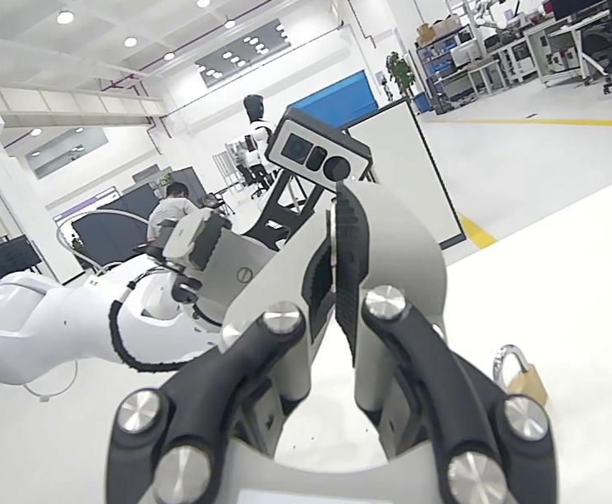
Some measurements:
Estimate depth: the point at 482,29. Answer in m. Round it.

I'd estimate 5.77 metres.

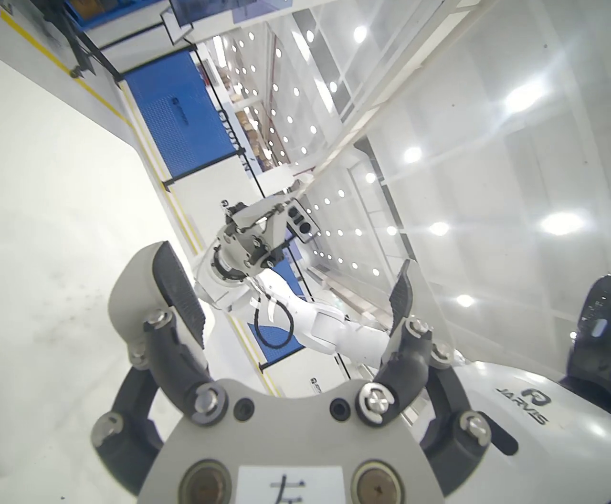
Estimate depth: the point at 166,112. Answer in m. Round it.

I'd estimate 2.85 metres.

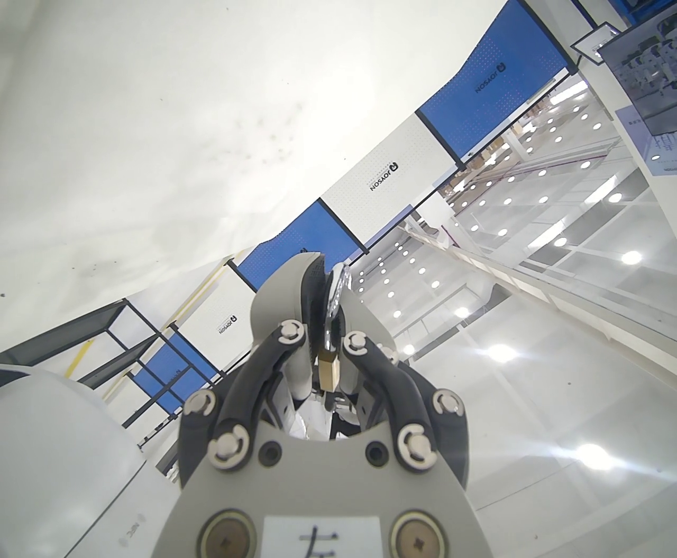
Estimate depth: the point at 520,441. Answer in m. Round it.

I'd estimate 6.39 metres.

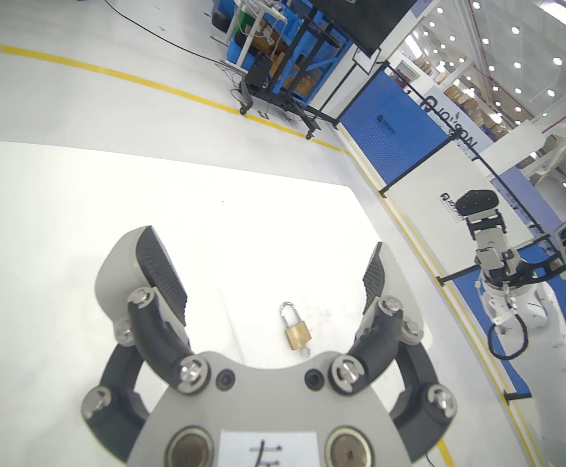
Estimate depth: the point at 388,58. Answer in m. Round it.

I'd estimate 2.79 metres.

